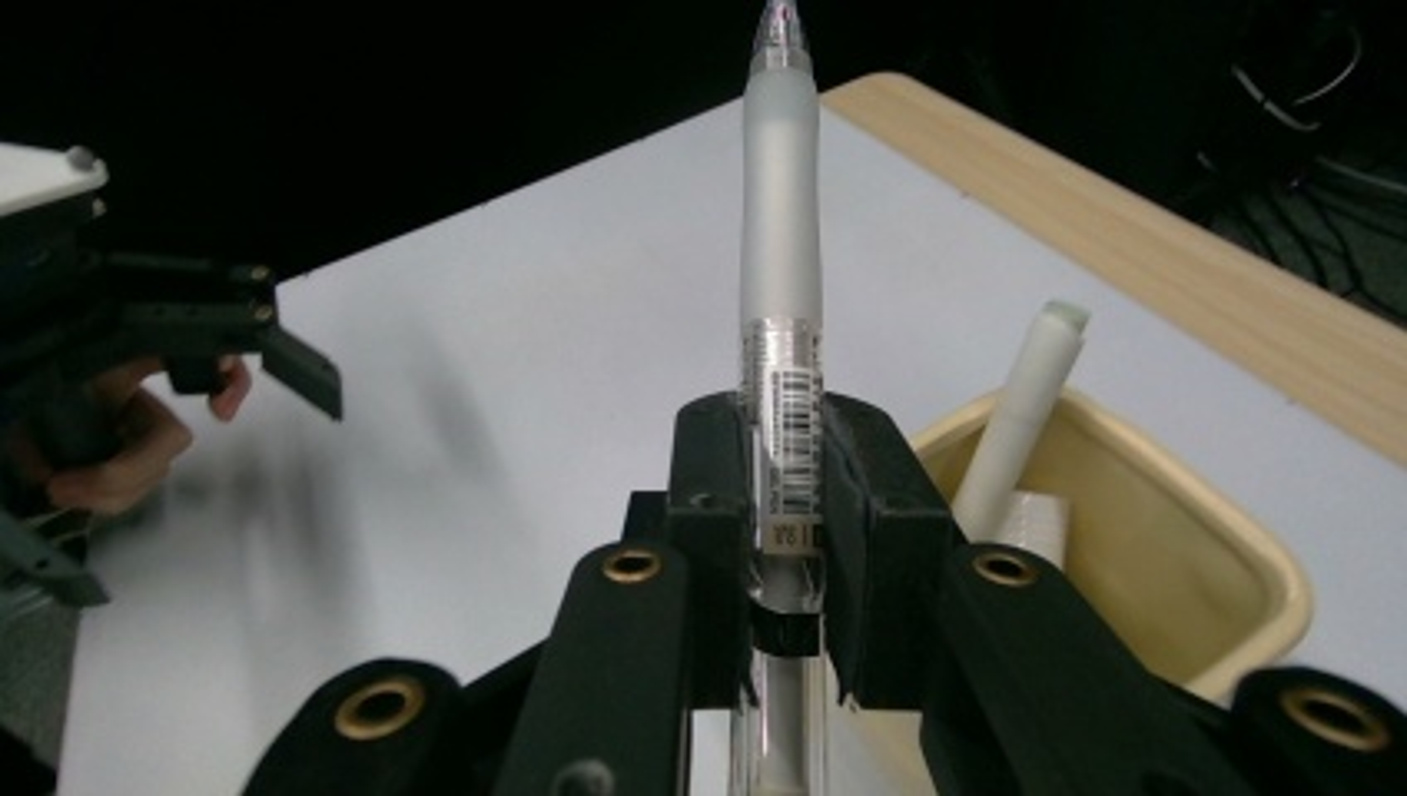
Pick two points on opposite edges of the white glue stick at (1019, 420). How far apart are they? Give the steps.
True size ≈ 1.2 cm
Endpoints: (992, 409), (1041, 430)
Apparent size = √((1041 − 992)² + (430 − 409)²) = 53 px
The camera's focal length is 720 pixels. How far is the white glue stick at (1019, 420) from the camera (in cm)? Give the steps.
Depth = focal length × true size / apparent size = 720 × 1.2 / 53 = 16.3 cm
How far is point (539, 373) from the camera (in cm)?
38.5
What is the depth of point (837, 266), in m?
0.402
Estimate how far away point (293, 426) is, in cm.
38.9
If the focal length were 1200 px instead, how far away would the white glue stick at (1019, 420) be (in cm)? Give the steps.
Depth = focal length × true size / apparent size = 1200 × 1.2 / 53 = 27.2 cm
